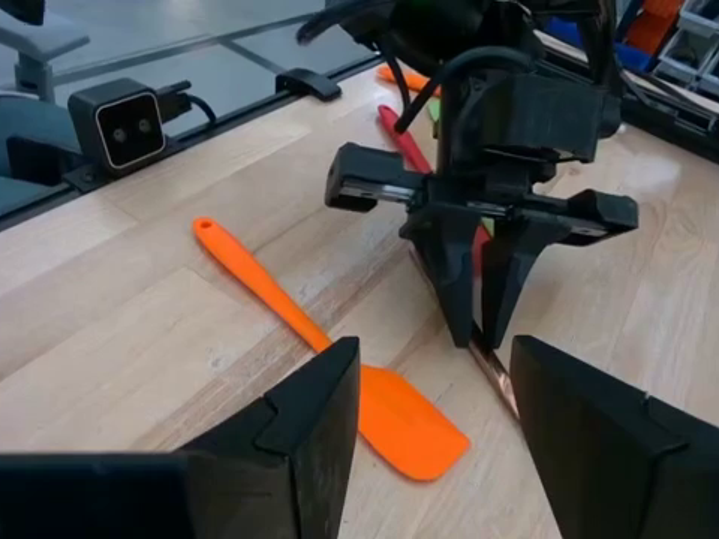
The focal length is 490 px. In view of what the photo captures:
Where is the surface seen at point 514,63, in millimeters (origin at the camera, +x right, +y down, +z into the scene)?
(87, -115, 267)

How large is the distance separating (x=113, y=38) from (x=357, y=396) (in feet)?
8.73

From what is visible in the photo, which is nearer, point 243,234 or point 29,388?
point 29,388

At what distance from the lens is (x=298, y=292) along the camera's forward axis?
11.38 inches

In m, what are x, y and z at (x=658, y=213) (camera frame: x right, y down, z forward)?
(0.260, -0.049, 0.408)

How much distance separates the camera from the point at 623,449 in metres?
0.06

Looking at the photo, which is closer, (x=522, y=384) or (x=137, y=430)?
(x=522, y=384)

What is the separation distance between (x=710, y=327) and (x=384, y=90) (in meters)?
0.35

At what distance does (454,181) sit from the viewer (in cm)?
27.2

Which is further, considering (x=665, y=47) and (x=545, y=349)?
(x=665, y=47)

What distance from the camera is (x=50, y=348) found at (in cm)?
24.2

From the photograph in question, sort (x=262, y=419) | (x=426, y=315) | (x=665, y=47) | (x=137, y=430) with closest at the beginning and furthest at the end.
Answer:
(x=262, y=419), (x=137, y=430), (x=426, y=315), (x=665, y=47)

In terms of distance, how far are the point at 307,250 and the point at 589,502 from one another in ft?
0.84

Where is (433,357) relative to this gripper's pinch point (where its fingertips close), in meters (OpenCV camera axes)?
(0.025, 0.030, 0.162)

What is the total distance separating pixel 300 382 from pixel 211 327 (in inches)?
7.71

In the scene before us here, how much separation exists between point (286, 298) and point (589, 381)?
0.712 ft

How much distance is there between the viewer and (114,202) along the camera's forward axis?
31.9cm

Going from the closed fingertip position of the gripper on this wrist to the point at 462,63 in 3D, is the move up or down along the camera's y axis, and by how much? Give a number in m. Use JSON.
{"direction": "up", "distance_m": 0.132}

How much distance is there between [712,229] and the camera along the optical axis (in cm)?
40.2

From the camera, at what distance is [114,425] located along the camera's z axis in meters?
0.22

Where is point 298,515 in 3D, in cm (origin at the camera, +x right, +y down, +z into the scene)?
(-0.8, 3.1, 6.2)

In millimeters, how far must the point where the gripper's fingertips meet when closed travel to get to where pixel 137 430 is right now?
169

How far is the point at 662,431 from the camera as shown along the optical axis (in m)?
0.06

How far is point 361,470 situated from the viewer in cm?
22.0

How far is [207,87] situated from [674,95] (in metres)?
1.95

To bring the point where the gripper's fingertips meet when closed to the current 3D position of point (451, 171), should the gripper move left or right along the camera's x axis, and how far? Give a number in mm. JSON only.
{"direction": "right", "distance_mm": 36}

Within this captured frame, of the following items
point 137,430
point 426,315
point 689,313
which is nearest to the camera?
point 137,430
